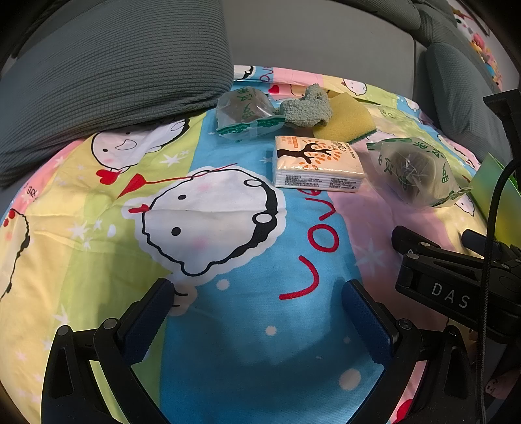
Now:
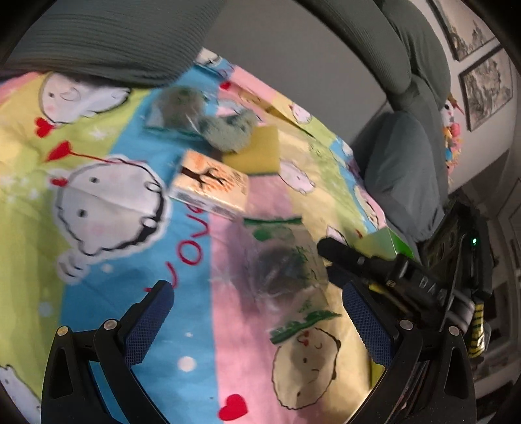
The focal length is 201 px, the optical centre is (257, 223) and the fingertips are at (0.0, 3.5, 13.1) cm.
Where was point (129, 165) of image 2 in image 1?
[217, 172]
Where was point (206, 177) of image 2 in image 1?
[309, 152]
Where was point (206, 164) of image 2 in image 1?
[302, 142]
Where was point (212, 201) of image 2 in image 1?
[327, 173]
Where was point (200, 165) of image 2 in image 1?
[296, 144]
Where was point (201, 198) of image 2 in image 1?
[314, 174]
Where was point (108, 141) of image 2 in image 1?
[183, 161]
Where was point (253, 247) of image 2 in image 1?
[390, 213]
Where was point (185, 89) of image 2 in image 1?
[241, 89]
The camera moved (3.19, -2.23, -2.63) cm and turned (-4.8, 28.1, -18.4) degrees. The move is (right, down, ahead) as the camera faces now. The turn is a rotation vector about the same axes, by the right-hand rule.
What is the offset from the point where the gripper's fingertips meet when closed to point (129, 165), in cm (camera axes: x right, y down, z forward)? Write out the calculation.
In image 1: (217, 172)
Lens distortion: too large to triangulate
Depth: about 15.8 cm
Right of the camera: about -12.2 cm
Down from the camera: about -5.5 cm
From the fingertips = (right, down, depth) - fingertips = (-12.2, -5.5, 15.8) - (0.0, 3.5, 13.1) = (-12.2, -9.0, 2.7) cm
Would the fingertips close on that exact spot? no
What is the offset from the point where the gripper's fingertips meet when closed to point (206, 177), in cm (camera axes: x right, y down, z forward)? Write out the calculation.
In image 1: (309, 152)
Lens distortion: small
With the camera's turn undone = (309, 152) rotated by (4.8, -28.1, 18.4) degrees = (233, 139)
Shift in y = 139 - 177 = -38 px
Pixels from centre = 139 - 223 = -84 px
Depth = (focal length * move down - pixels from centre * move ahead) / shift = (201 * (-2.23) - (-84) * (-2.63)) / (-38) = (-448.23 - 220.92) / (-38) = -669.15 / (-38) = 17.6 cm
Right of the camera: about -4.7 cm
Down from the camera: about -4.1 cm
From the fingertips = (right, down, depth) - fingertips = (-4.7, -4.1, 17.6) - (0.0, 3.5, 13.1) = (-4.7, -7.6, 4.5) cm
Would the fingertips close on that exact spot? no
